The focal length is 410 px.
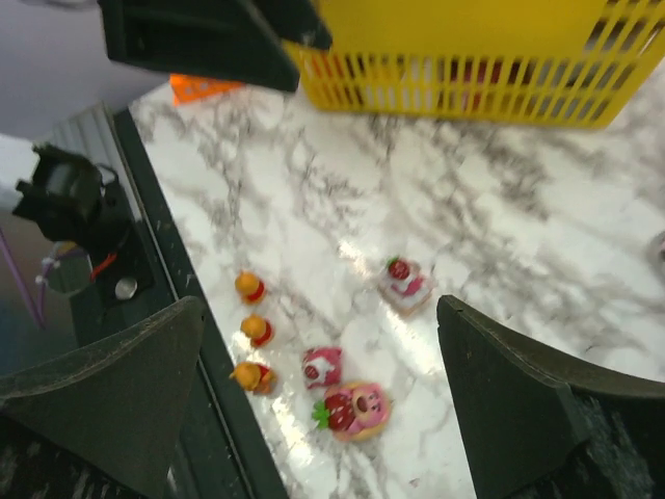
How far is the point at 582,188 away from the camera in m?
0.460

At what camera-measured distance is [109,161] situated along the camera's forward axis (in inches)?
24.81

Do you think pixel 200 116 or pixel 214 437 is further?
pixel 200 116

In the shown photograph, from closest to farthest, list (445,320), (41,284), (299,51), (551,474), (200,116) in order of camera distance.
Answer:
(551,474) → (445,320) → (299,51) → (41,284) → (200,116)

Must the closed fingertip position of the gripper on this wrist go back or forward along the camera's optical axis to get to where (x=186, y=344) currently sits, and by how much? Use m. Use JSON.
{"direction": "back", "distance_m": 0.019}

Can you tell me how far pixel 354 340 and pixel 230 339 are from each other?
0.469ft

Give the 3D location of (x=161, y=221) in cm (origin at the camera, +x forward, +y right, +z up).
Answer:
(56.1, -24.0, 4.1)

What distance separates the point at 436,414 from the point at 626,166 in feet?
1.158

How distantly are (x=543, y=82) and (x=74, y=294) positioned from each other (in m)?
0.623

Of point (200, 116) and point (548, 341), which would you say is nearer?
point (548, 341)

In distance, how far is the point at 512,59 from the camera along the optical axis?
419mm

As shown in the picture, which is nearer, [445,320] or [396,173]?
[445,320]

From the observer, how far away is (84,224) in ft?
1.518

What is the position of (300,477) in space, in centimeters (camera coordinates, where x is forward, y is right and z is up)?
(38.6, -3.3, -21.5)

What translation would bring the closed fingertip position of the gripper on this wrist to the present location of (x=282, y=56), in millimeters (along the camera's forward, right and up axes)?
(44, -19, 112)

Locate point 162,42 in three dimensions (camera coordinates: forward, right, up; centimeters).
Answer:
(19.0, -8.1, 9.9)

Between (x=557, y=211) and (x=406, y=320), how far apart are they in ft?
0.691

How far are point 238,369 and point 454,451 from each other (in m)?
0.216

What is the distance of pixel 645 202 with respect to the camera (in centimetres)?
43.9

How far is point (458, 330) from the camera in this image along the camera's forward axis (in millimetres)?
120

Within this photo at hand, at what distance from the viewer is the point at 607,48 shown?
381 millimetres

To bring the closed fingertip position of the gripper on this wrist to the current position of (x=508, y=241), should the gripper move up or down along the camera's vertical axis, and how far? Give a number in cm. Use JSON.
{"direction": "up", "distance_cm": 3.1}

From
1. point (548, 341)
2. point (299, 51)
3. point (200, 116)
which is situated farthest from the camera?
point (200, 116)

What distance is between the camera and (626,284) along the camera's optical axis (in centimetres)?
40.6

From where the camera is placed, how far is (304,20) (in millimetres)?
262

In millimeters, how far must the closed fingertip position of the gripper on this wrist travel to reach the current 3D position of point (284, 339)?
315
